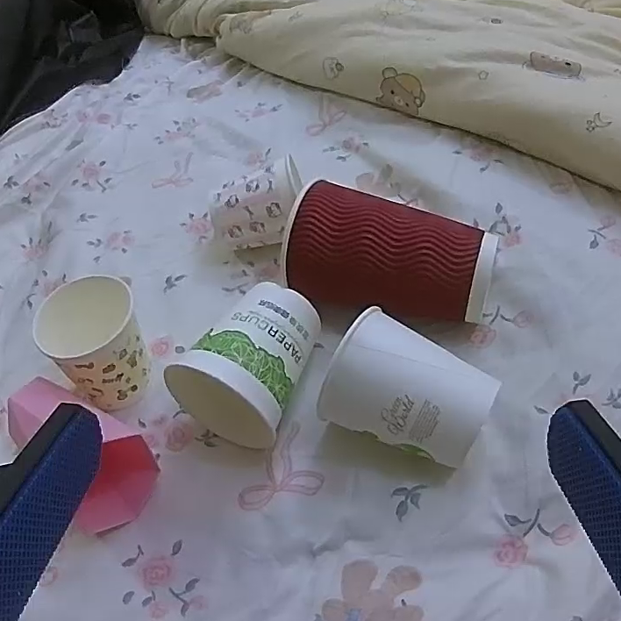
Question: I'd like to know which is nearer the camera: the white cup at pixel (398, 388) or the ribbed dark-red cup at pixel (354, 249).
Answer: The white cup

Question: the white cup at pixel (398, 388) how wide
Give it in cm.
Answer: 5.5 cm

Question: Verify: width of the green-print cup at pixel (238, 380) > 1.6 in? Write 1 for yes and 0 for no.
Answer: 1

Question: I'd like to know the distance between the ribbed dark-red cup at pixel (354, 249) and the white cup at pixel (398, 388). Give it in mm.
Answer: 101 mm

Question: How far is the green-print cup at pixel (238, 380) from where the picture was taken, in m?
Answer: 0.264 m

